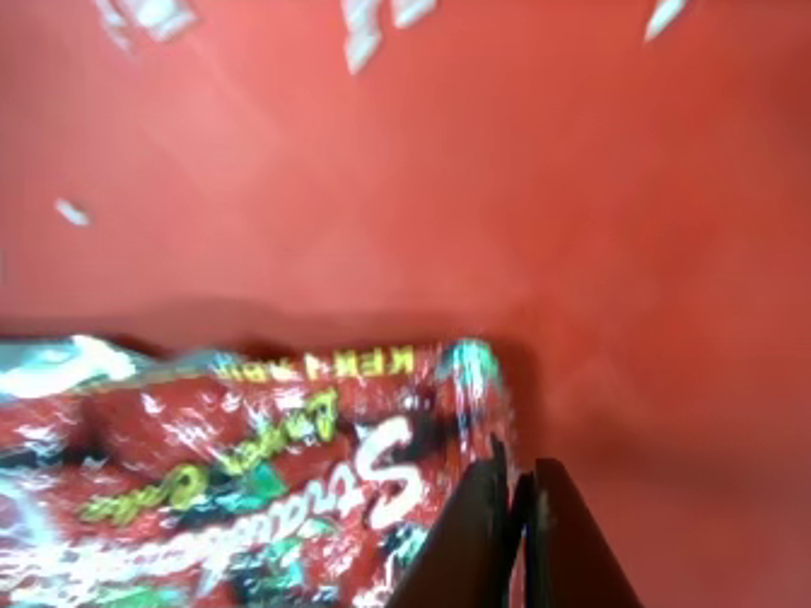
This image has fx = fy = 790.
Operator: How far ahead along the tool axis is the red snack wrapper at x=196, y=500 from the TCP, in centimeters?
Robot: Approx. 0.8cm.
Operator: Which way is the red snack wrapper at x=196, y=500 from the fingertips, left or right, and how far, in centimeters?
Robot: Left 4.3cm.
